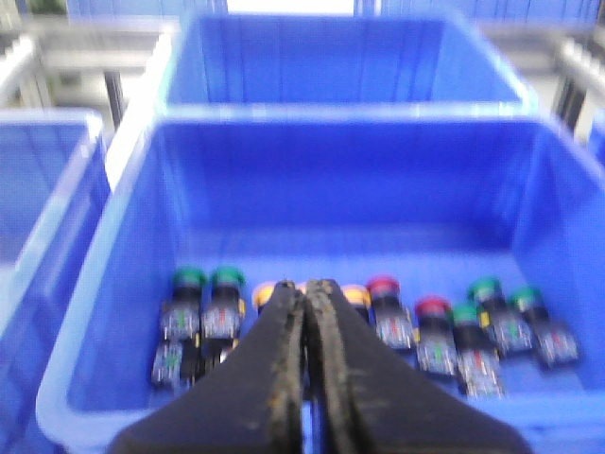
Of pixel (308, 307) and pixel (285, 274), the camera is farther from pixel (285, 274).
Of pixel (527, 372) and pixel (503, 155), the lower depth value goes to pixel (527, 372).
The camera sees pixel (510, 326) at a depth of 45cm.
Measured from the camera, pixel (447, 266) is 55cm away.
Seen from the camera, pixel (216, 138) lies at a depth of 49cm.
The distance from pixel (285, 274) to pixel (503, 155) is 28cm.
